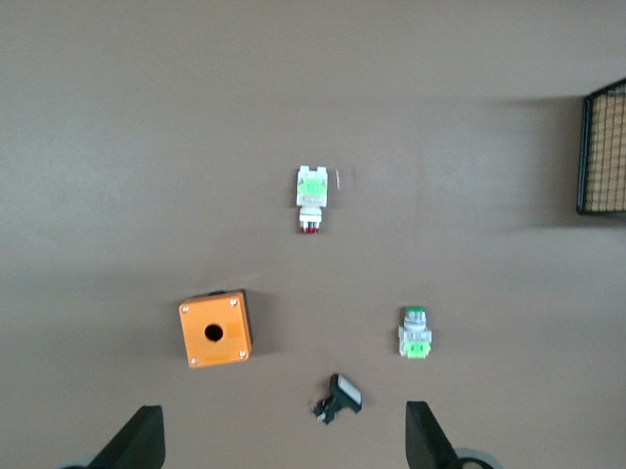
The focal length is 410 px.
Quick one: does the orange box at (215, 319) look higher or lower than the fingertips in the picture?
higher
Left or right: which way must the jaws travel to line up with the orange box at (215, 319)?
left
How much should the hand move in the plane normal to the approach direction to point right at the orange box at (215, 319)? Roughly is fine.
10 cm to the left; 4 cm down
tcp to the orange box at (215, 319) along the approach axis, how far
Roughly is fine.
31 cm
